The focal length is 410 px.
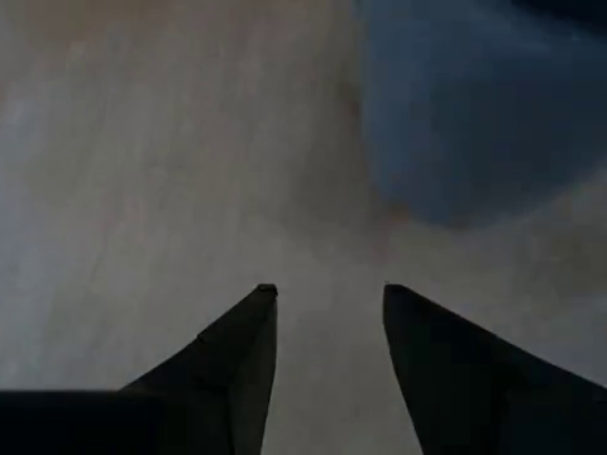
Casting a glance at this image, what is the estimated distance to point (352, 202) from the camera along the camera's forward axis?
15.7 centimetres

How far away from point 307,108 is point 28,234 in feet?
0.404

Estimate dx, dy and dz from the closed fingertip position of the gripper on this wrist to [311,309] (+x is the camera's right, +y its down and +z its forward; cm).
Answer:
(-0.4, 0.9, 3.6)

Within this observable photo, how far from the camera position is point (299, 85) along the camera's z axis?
17.4 cm

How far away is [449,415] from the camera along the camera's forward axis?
72 millimetres

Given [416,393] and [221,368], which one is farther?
[416,393]

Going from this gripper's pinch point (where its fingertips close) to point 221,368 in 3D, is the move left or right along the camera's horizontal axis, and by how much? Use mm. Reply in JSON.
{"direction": "left", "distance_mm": 19}

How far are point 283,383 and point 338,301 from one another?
0.034m

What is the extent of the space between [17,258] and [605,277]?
0.218 meters

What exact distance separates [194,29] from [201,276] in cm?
11.4

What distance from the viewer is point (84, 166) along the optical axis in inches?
6.55

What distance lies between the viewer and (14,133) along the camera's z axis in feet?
0.565

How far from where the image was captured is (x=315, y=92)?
173 mm

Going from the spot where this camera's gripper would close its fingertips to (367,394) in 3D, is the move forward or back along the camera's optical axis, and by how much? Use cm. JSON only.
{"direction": "forward", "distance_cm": 2.7}

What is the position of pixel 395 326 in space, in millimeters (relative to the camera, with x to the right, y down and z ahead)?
(22, 23, 97)

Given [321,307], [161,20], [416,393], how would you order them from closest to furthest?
[416,393] → [321,307] → [161,20]

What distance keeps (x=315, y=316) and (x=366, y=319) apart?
1.8 cm

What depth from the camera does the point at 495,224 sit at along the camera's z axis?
153mm

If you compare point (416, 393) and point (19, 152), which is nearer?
point (416, 393)

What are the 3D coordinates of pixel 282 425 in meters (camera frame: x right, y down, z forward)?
(-0.007, 0.066, 0.135)

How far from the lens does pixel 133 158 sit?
0.546 feet

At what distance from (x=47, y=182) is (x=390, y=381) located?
15.4cm

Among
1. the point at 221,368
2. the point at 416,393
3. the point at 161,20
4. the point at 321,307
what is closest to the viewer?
the point at 221,368

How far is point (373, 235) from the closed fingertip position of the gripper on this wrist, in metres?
0.051

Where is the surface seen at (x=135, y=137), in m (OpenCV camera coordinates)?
(-0.070, -0.038, 0.170)

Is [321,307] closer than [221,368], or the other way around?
[221,368]

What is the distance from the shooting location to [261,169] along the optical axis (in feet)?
0.534
